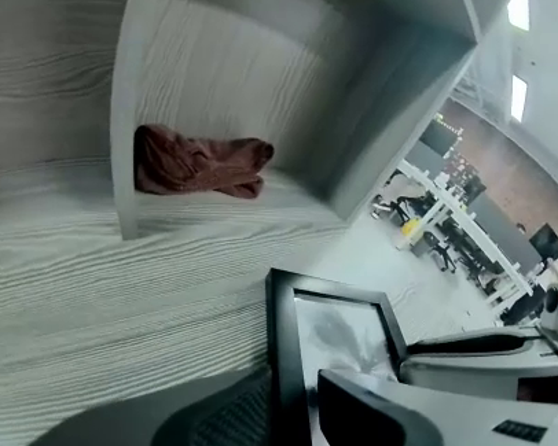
How far from the spot at (x=308, y=196) is the red cloth at (x=204, y=163)?
Answer: 14.9cm
The spot at (x=220, y=310) vs the spot at (x=363, y=185), which is nearer the lens?
Answer: the spot at (x=220, y=310)
